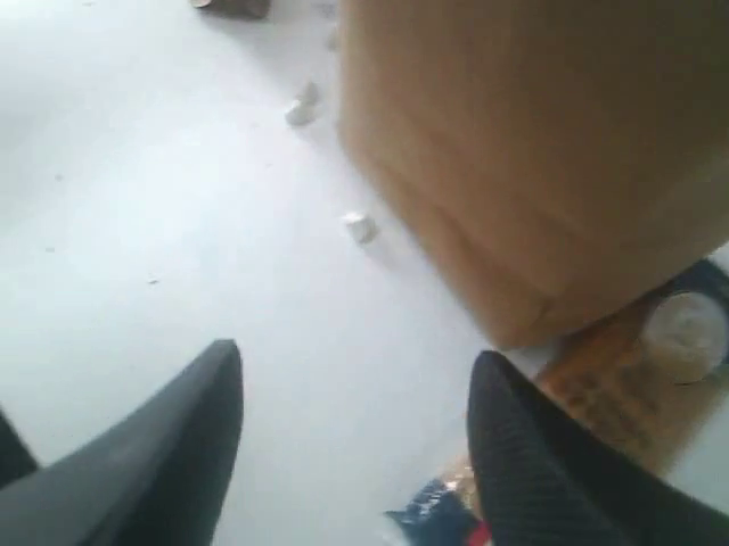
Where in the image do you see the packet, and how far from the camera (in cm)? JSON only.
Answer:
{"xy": [615, 377], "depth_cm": 35.5}

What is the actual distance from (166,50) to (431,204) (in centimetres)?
27.1

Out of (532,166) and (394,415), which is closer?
(532,166)

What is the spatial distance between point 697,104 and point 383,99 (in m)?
0.18

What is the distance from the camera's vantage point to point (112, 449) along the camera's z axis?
0.253 feet

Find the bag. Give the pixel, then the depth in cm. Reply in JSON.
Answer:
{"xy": [547, 149], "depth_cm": 23.2}

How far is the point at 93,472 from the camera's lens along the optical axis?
71mm

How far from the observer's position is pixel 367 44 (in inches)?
12.03

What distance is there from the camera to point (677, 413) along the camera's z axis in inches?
13.81

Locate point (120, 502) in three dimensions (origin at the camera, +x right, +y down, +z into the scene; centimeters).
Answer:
(-2.7, 2.9, 6.4)

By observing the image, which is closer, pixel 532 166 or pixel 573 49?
pixel 573 49

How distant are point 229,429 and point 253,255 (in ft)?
0.95

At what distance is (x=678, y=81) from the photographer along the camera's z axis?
17.4cm

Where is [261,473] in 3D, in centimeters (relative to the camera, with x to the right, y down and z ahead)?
(-6.0, 13.5, 33.6)

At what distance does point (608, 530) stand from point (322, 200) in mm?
362

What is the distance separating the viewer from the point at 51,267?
382 millimetres

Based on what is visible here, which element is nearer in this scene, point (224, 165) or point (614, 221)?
point (614, 221)

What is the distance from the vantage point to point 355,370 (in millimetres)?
364

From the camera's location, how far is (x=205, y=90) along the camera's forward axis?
0.45 meters
